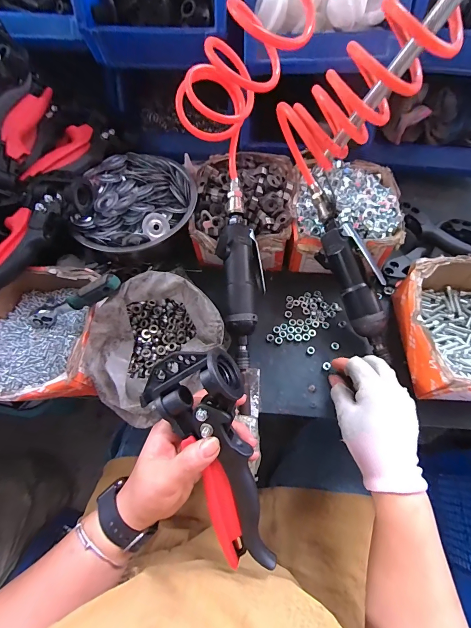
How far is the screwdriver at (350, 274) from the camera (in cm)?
38.7
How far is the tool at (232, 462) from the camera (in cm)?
27.1
